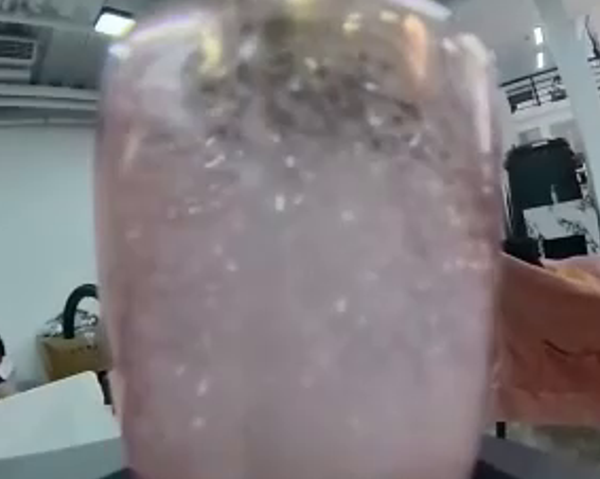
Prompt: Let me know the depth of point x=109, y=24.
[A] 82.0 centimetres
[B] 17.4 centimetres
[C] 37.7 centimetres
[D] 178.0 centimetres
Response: [D] 178.0 centimetres

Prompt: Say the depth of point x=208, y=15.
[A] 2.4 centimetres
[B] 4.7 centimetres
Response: [B] 4.7 centimetres

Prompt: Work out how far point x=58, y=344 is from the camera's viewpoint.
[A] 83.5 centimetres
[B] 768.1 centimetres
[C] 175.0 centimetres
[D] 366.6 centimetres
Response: [C] 175.0 centimetres

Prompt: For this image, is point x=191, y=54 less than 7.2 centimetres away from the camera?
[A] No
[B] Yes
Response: [B] Yes

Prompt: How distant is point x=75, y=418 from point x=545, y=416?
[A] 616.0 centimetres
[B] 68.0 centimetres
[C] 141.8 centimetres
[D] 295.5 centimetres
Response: [C] 141.8 centimetres

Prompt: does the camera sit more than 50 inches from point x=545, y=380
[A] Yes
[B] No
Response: [B] No

